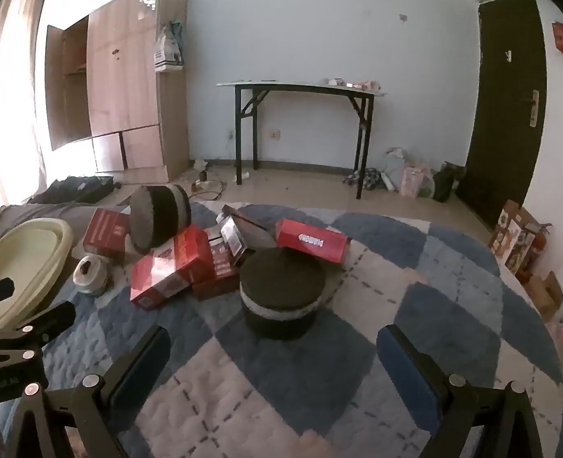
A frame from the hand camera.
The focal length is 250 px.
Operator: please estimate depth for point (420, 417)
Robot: 0.06 metres.
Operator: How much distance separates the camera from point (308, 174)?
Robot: 2.21 metres.
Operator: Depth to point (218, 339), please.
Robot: 0.25 metres.
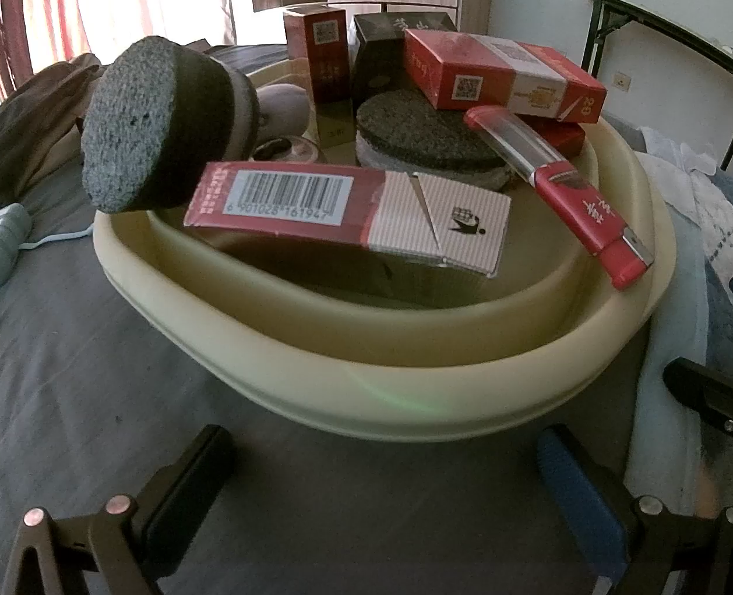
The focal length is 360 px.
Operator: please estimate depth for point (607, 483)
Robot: 0.07 metres.
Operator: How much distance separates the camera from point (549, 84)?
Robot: 0.12 metres.
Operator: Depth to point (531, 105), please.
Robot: 0.13 metres.
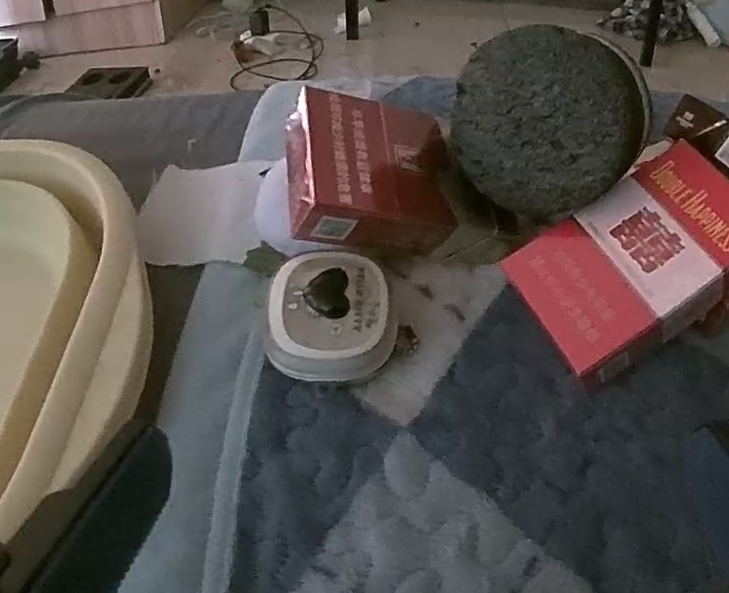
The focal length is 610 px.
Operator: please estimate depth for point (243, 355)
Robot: 0.23 metres.
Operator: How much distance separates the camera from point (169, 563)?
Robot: 0.17 metres.
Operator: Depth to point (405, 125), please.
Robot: 0.23 metres.
